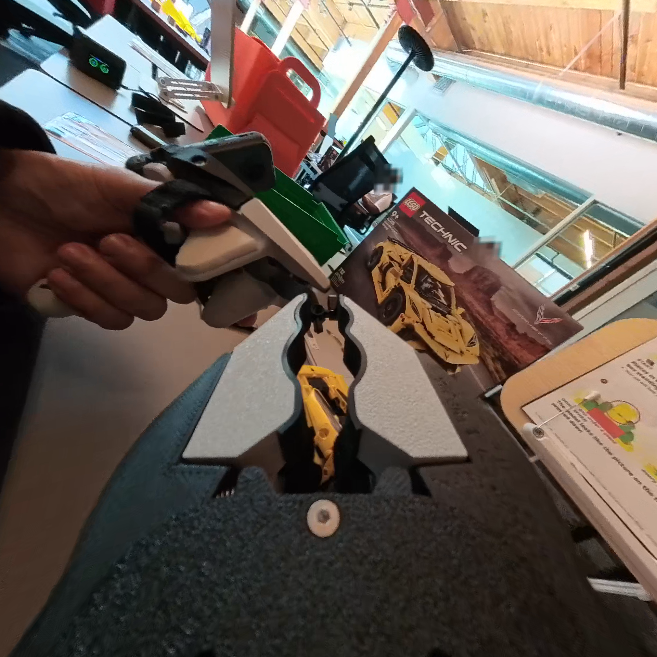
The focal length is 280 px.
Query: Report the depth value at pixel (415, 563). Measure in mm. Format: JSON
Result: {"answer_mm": 44}
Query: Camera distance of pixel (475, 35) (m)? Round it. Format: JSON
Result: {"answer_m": 4.25}
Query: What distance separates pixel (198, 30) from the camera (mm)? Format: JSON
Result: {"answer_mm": 2721}
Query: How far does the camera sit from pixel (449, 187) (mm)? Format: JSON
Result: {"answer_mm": 4564}
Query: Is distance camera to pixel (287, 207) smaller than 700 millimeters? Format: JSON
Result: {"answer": true}
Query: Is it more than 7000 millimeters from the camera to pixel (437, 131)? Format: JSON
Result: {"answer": false}
